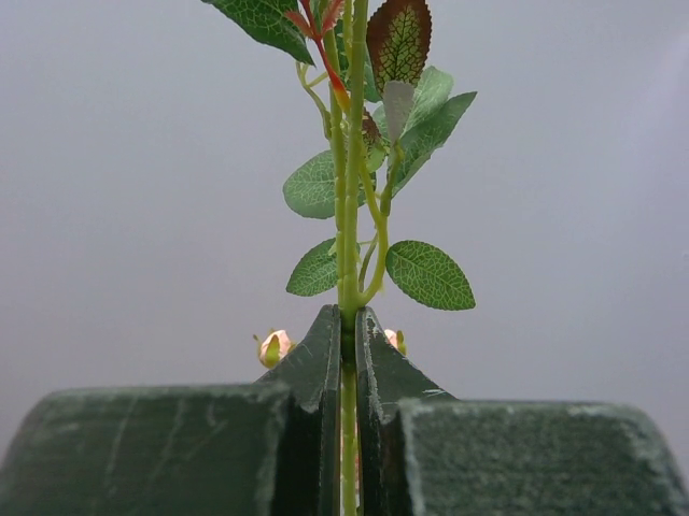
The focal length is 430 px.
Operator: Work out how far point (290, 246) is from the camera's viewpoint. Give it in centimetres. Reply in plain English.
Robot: From the lens, point (290, 246) is about 52.4 cm away.
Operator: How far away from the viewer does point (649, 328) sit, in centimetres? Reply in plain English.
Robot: From where the picture was taken, point (649, 328) is about 53.1 cm away.
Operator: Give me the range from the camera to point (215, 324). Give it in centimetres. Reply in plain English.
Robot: Seen from the camera, point (215, 324) lies at a depth of 52.7 cm.
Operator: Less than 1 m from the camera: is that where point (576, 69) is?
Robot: yes
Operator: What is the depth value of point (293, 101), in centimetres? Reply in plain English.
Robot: Point (293, 101) sits 51.7 cm from the camera.
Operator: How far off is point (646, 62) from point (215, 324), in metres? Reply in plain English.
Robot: The Euclidean distance from point (215, 324) to point (646, 62) measures 0.625 m.
